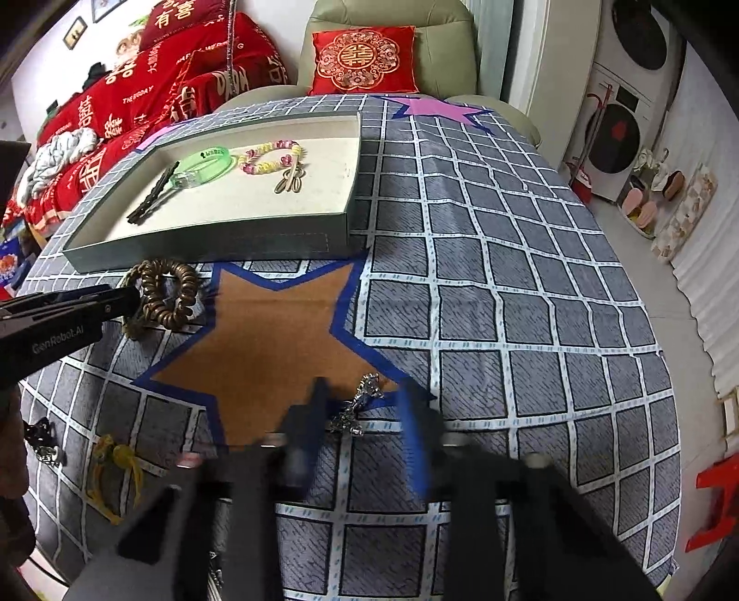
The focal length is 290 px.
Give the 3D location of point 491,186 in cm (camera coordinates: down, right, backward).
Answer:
(-12.4, 12.5, -23.2)

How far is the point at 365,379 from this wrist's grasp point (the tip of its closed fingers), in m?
0.007

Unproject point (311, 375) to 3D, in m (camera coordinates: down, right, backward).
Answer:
(0.029, -0.024, -0.133)

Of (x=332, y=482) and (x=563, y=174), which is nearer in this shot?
(x=332, y=482)

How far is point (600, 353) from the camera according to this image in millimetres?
136

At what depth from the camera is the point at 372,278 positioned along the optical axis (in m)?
0.17

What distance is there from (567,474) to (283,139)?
1.303 feet

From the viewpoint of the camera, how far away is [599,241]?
0.20m

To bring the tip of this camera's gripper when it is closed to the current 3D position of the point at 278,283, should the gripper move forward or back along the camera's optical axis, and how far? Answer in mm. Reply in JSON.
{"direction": "forward", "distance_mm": 35}

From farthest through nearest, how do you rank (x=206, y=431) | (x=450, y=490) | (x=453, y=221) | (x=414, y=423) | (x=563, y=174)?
(x=563, y=174)
(x=453, y=221)
(x=206, y=431)
(x=414, y=423)
(x=450, y=490)

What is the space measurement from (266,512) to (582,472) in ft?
0.49

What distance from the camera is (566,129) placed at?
79.8 centimetres

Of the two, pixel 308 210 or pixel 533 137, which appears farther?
pixel 533 137

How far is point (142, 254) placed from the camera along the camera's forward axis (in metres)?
0.16

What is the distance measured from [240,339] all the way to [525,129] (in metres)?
0.80

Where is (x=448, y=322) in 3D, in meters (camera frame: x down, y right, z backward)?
(0.003, 0.047, -0.149)

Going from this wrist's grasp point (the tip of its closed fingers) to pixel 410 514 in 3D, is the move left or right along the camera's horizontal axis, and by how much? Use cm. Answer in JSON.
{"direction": "right", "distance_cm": 1.9}

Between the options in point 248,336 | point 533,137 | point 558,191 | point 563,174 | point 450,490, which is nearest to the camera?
point 450,490

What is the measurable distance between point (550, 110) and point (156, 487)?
4.649 ft

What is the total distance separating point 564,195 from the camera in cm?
23.8

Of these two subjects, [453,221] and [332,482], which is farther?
[453,221]

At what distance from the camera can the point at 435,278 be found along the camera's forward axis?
0.17m

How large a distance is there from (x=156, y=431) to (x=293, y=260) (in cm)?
13.2

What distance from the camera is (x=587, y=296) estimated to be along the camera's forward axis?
6.34 inches

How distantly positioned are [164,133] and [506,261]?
69.1cm

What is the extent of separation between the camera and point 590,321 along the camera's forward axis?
0.487ft

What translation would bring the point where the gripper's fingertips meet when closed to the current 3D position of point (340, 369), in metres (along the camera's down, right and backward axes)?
(-0.011, -0.011, -0.006)
